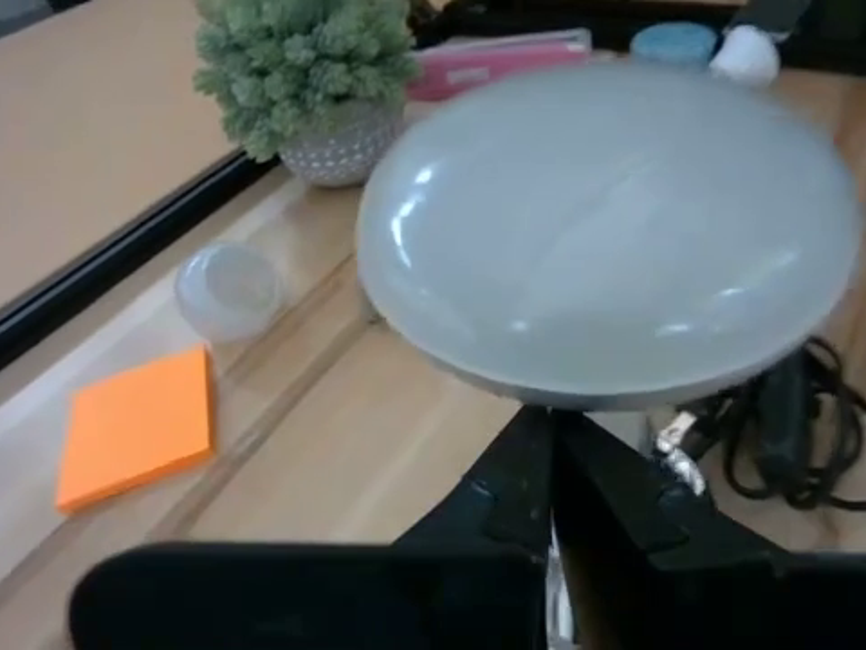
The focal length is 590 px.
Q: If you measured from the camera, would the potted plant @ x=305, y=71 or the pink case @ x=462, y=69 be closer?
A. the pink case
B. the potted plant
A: B
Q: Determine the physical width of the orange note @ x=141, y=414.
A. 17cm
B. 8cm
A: B
